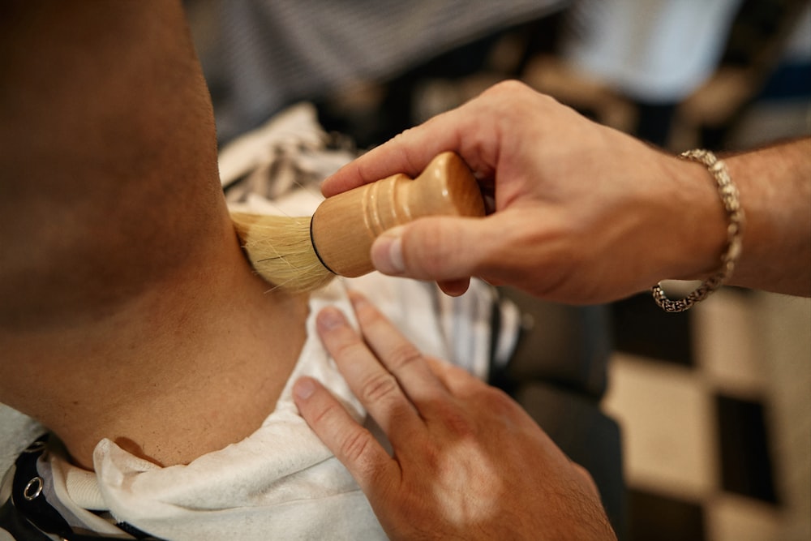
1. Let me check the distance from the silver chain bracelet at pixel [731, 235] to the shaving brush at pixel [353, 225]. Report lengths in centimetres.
roughly 16.1 centimetres
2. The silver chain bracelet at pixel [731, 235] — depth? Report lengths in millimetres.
roughly 263 millimetres
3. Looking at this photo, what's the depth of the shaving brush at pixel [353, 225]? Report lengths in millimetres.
roughly 258 millimetres
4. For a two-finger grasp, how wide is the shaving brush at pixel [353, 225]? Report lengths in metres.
roughly 0.035 metres
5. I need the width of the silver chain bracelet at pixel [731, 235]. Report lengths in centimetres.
roughly 0.6 centimetres
